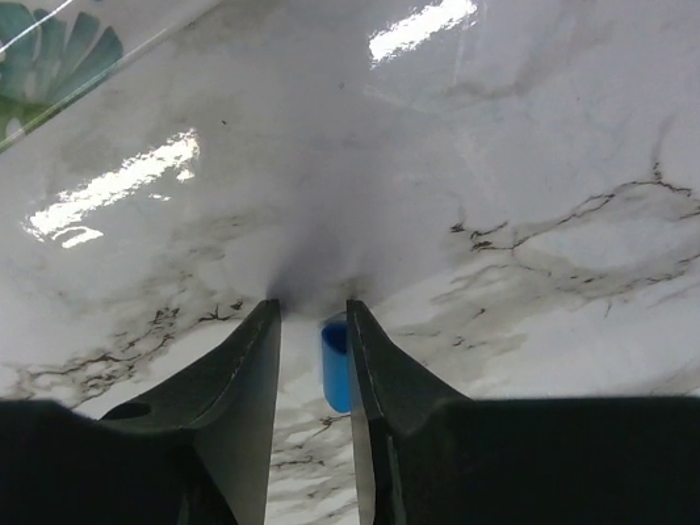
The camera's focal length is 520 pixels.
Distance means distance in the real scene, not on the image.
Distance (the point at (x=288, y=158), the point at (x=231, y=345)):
5 cm
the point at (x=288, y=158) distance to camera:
12 cm
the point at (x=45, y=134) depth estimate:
11 cm
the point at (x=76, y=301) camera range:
14 cm
